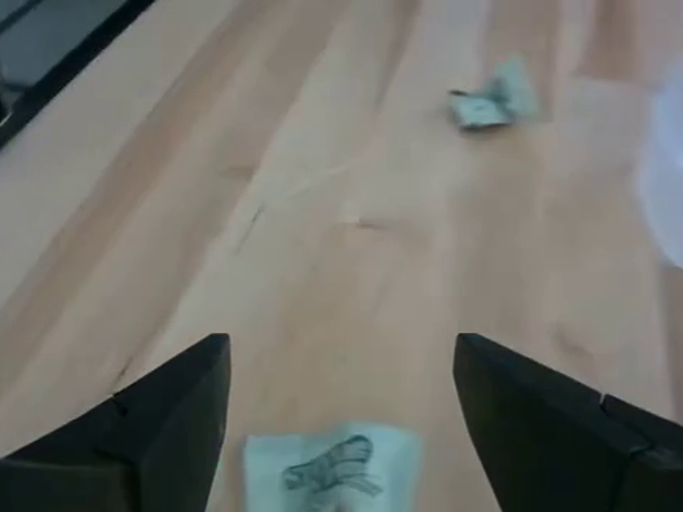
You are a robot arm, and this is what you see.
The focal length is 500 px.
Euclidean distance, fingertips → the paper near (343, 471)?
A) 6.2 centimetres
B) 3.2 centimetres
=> A
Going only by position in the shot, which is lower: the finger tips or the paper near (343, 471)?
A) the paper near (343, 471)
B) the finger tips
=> A
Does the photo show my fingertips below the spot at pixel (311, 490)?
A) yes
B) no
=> B
